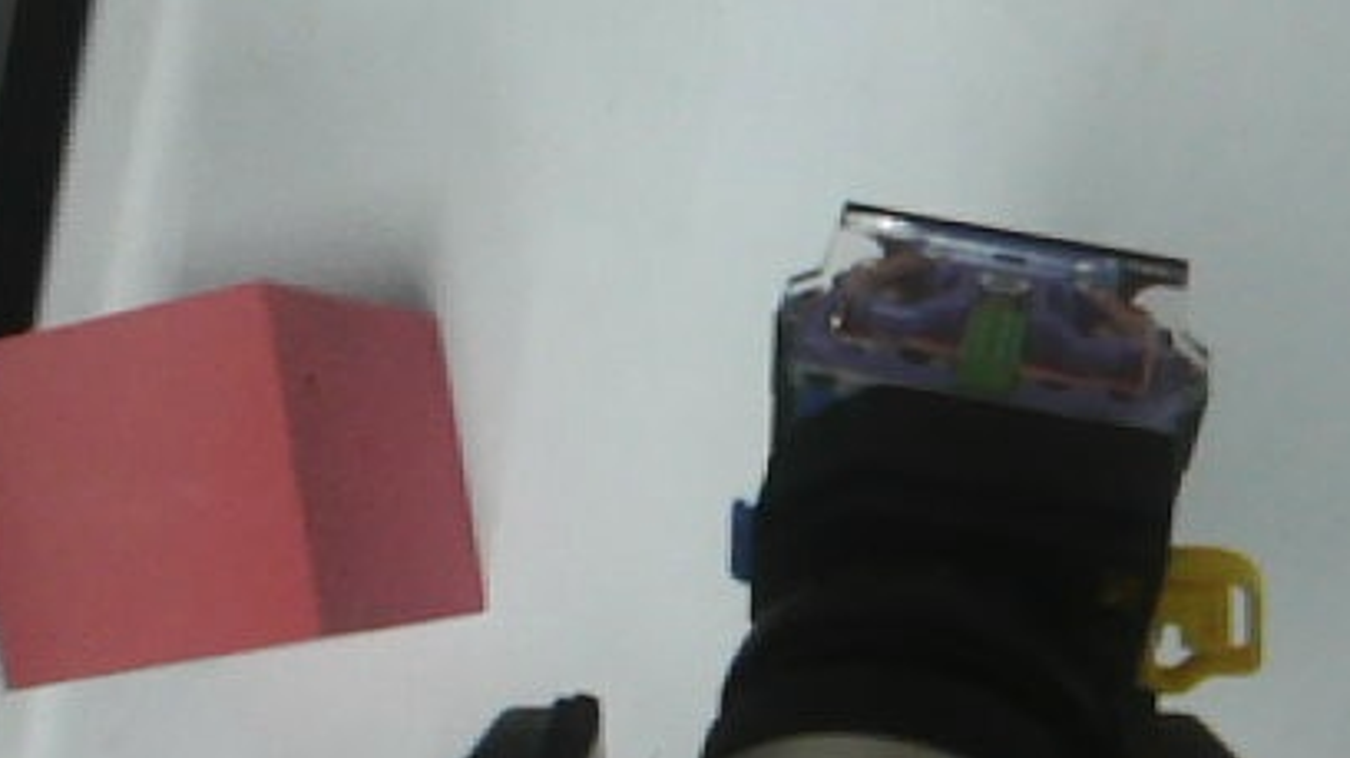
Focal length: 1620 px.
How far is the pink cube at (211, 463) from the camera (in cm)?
26.3
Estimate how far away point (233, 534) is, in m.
0.263
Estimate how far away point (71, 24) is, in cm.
34.3
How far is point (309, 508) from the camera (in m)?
0.264
